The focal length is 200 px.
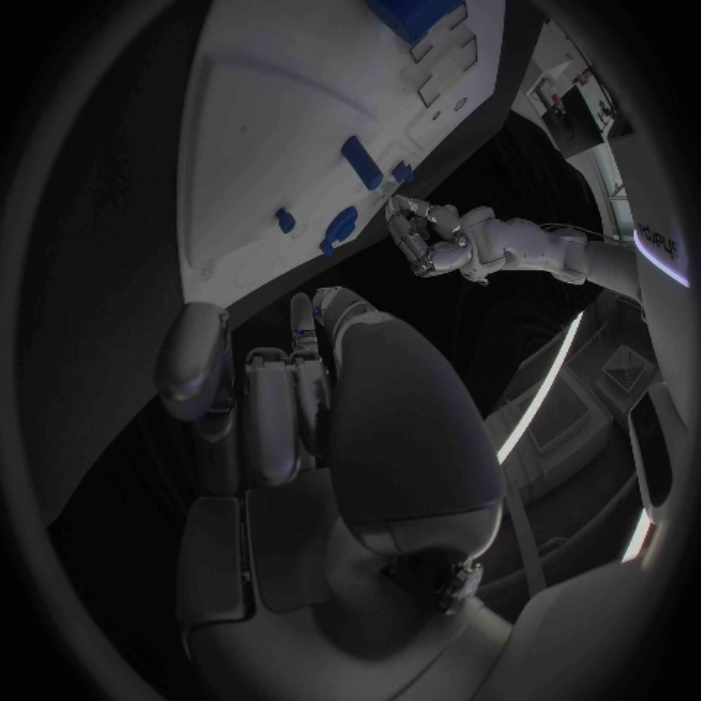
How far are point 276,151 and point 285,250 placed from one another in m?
0.142

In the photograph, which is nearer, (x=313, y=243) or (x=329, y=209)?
(x=329, y=209)

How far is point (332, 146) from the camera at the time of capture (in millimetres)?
111

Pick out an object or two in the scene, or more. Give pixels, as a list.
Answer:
- board [279,119]

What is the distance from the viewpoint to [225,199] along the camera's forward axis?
0.266 feet

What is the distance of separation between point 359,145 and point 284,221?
0.246 feet

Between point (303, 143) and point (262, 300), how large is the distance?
240 mm

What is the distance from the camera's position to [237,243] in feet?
0.387

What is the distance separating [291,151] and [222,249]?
66 millimetres

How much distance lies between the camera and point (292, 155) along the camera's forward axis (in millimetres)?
94

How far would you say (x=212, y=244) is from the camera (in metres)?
0.097

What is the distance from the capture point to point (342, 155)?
127mm

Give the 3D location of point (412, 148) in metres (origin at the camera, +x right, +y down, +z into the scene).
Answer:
(0.095, -0.227, 0.211)

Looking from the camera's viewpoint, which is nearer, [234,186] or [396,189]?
[234,186]

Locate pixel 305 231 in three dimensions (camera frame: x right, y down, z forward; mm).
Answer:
(-47, -115, 220)

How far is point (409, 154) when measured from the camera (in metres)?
0.221

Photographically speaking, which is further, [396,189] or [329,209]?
[396,189]

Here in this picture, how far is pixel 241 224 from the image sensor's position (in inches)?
4.24
